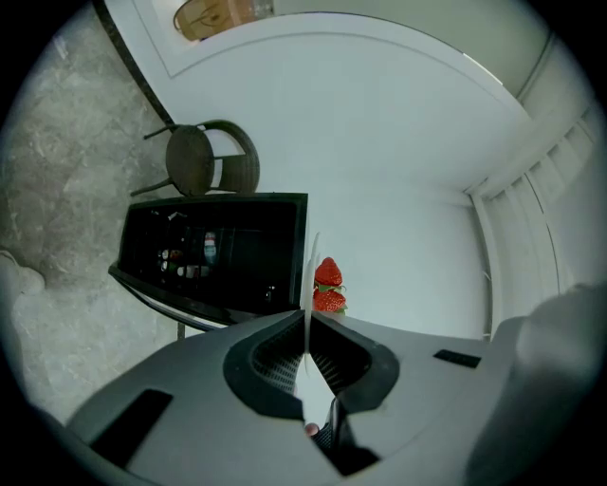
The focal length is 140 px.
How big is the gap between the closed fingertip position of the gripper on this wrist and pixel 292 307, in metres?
0.292

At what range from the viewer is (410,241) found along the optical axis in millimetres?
940

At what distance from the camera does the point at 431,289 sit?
0.847 metres

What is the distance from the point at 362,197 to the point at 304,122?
66.5cm

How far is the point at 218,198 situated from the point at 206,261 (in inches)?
16.36

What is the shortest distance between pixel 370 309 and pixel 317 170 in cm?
108.5

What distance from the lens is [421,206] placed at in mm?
993

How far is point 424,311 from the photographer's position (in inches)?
31.94

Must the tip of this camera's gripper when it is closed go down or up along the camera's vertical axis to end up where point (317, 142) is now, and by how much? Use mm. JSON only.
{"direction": "up", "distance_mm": 703}

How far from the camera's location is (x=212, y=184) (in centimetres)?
85.9

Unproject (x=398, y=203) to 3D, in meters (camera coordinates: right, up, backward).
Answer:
(0.757, 0.317, -1.007)

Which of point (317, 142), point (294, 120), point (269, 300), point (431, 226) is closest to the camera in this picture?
point (269, 300)

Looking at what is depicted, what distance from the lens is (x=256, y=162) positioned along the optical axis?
890mm

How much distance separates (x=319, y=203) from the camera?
104.5cm

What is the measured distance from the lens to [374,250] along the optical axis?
0.946 m

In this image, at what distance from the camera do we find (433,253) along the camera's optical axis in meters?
0.905

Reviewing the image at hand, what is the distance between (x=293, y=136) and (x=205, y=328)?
48.04 inches

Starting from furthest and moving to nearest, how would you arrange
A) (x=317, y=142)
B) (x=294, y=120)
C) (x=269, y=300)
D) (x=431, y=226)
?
(x=431, y=226)
(x=317, y=142)
(x=294, y=120)
(x=269, y=300)

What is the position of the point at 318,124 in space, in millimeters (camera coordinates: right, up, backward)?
(80, 696, -699)

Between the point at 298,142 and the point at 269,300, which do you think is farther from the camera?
the point at 298,142

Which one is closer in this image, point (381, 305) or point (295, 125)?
point (295, 125)

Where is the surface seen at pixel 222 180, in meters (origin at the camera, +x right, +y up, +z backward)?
(-0.559, 0.424, -0.851)

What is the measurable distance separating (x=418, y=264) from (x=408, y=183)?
27.36 inches

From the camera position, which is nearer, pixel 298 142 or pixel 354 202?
pixel 298 142

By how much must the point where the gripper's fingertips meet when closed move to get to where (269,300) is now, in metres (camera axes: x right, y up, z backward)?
(-0.111, -0.118, -0.292)

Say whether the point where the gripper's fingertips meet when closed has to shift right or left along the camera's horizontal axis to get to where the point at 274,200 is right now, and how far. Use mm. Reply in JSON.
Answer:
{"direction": "left", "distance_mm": 102}

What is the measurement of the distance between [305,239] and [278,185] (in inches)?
32.32
